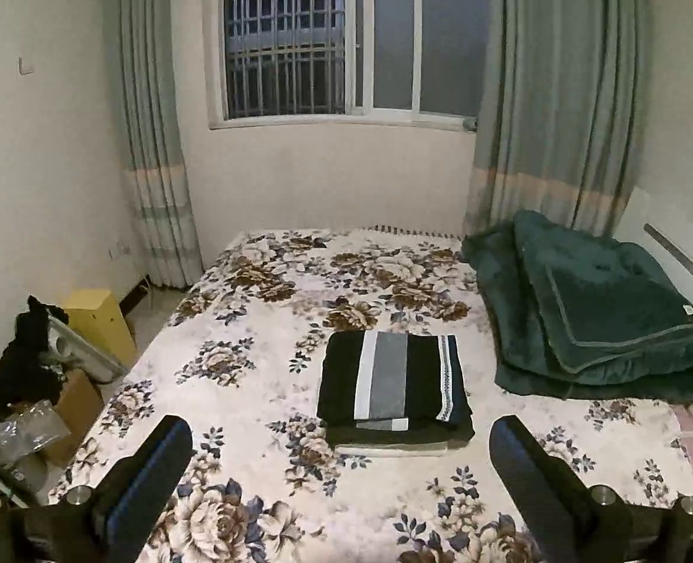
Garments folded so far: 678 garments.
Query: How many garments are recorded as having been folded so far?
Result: A total of 678 garments are recorded as having been folded so far.
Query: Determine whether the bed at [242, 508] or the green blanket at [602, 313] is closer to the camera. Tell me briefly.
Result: the bed
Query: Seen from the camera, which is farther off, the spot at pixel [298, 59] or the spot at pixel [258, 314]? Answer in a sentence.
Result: The spot at pixel [298, 59] is deeper.
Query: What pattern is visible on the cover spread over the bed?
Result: The bed cover bears a floral pattern of large blooms and leaves.
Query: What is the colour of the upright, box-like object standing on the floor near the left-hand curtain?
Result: The upright, box-like object is yellow.
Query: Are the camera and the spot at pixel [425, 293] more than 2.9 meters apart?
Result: No
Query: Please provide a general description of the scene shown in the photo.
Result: The photo shows a bedroom with a large bed beneath a window that has curtains on both sides. A stack of folded fabric lies near the middle of the bed, and thick folded bedding rests on its right side. Various items, including a box and a clear plastic bag, are gathered on the floor to the left, and two dark gripper parts appear at the bottom.
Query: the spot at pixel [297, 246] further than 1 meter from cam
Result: Yes
